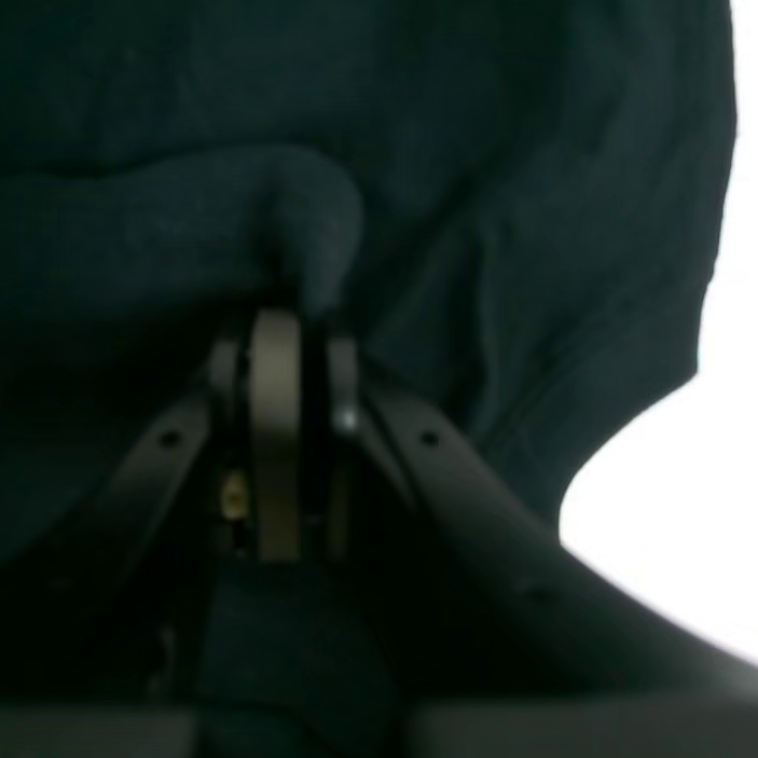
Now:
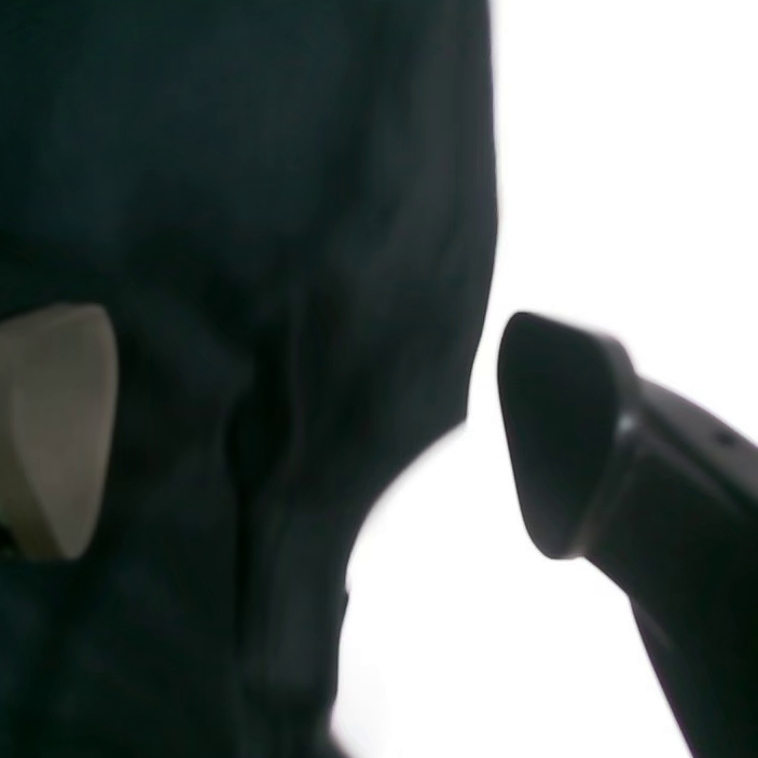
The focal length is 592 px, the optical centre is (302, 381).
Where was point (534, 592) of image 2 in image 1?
[756, 557]
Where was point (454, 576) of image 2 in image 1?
[657, 535]
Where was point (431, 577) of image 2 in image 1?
[629, 536]
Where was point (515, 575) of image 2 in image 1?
[733, 536]
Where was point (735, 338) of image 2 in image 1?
out of view
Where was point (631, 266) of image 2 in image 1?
out of view
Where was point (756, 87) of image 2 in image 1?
out of view
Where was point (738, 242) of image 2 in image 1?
out of view
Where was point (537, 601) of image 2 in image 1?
out of view
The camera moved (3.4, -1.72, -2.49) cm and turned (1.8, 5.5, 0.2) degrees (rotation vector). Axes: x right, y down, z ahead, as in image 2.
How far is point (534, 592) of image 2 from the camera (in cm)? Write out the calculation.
In image 1: (756, 557)
Lens distortion: small
Without the rotation = (756, 557) rotated by (-1.8, -5.5, -0.2) degrees = (676, 564)
Parallax in x = 676 - 534 = 142 px
Pixels from centre = 676 - 302 = 374 px
Depth = (focal length * move right - pixels from centre * move ahead) / parallax = (592 * 3.4 - 374 * (-2.49)) / 142 = (2012.8 - (-931.26)) / 142 = 2944.06 / 142 = 20.7 cm
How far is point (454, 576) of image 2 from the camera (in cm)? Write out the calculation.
In image 1: (657, 535)
Lens distortion: small
Without the rotation = (657, 535) rotated by (-1.8, -5.5, -0.2) degrees = (587, 546)
Parallax in x = 587 - 454 = 133 px
Pixels from centre = 587 - 302 = 285 px
Depth = (focal length * move right - pixels from centre * move ahead) / parallax = (592 * 3.4 - 285 * (-2.49)) / 133 = (2012.8 - (-709.65)) / 133 = 2722.45 / 133 = 20.5 cm
